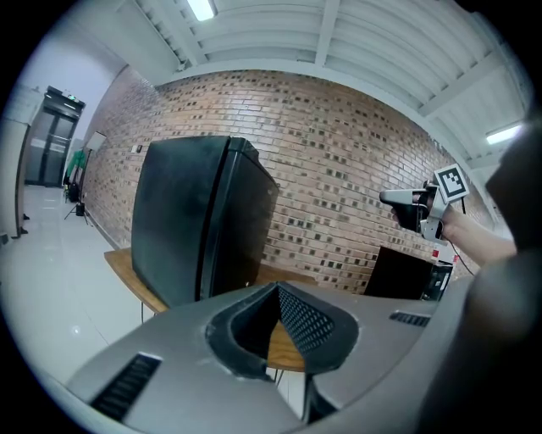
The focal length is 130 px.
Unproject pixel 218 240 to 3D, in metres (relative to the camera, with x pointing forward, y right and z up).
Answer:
(0.227, -0.104, -0.052)

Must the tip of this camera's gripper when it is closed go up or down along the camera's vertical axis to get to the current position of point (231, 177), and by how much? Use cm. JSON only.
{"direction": "up", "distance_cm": 11.8}

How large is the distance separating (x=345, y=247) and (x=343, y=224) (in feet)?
0.590

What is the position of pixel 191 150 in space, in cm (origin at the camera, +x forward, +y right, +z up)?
(24.0, -18.3, 13.9)

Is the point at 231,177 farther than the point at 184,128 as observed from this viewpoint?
No

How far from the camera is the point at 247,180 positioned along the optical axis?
0.272 metres

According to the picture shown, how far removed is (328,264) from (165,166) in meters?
1.069

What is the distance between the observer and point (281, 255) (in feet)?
3.008

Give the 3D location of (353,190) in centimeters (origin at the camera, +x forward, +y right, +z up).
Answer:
(87.5, 60.5, 17.0)

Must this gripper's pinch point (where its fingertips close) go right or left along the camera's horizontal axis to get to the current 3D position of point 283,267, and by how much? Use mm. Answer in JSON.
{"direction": "right", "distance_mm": 62}

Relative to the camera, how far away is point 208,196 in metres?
0.225

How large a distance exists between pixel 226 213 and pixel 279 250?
2.468 feet

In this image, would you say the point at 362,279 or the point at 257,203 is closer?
the point at 257,203

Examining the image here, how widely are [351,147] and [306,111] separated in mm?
467

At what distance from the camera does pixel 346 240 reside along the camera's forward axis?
0.884m

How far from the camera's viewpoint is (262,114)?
2.978ft

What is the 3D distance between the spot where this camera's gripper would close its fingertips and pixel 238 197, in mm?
187

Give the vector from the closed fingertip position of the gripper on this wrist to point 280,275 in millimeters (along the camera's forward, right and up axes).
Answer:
(598, 32, -321)

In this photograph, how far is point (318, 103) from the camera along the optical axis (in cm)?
87.5

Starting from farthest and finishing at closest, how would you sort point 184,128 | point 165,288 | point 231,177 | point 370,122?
1. point 184,128
2. point 370,122
3. point 165,288
4. point 231,177

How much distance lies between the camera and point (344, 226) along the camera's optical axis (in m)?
0.884

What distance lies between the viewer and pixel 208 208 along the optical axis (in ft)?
0.743

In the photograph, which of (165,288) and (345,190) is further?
(345,190)

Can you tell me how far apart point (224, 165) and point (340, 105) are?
127.7 cm

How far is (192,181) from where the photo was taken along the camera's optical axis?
0.235 m

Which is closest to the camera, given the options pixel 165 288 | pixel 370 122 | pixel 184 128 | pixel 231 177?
pixel 231 177

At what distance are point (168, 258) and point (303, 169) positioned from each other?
91.0cm
